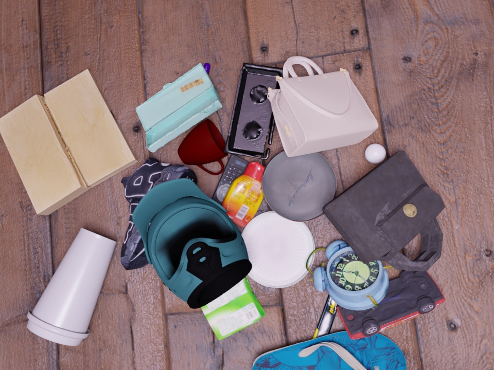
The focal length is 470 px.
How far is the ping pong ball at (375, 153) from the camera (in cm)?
94.5
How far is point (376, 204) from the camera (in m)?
0.81
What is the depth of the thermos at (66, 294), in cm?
98.7
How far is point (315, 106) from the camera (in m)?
0.88
